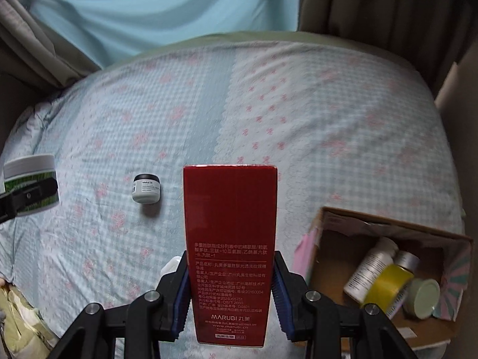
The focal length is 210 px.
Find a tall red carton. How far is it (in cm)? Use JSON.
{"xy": [230, 243], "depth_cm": 8.7}
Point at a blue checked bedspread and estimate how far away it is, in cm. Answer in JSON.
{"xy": [263, 126], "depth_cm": 37.6}
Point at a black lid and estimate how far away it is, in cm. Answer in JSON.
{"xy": [146, 177], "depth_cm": 36.1}
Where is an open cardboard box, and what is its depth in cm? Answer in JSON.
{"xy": [364, 223], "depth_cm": 21.9}
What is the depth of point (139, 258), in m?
0.371
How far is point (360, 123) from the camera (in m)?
0.330
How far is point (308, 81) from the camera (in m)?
0.381
